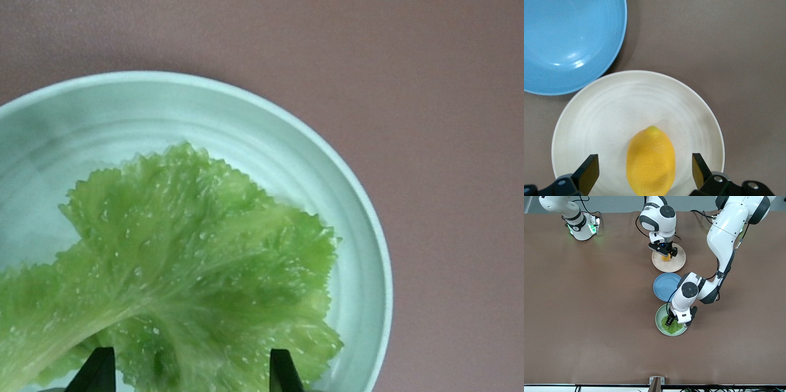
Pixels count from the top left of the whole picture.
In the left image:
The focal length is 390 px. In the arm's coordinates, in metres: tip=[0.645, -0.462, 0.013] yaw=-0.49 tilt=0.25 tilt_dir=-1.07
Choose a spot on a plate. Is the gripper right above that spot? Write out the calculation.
Plate: at (315, 178)
Going straight down, the gripper lands at: (191, 381)
Offset right in the image: about 0.054 m
Offset up in the image: about 0.082 m
Image right, in the arm's axes = (cos(yaw), sin(yaw)) = (cos(-0.49), sin(-0.49)) = (0.882, -0.471)
Image up, in the arm's axes = (-sin(yaw), cos(yaw)) = (0.471, 0.882)
Move = offset right * image right + offset up * image up = 0.054 * (0.882, -0.471) + 0.082 * (0.471, 0.882) = (0.086, 0.047) m
Target = tip + move = (0.645, -0.462) + (0.086, 0.047) = (0.731, -0.415) m
Distance to move = sqrt(0.086^2 + 0.047^2) = 0.098 m
Lined up (within 0.02 m)? 0.098 >= 0.02, so no
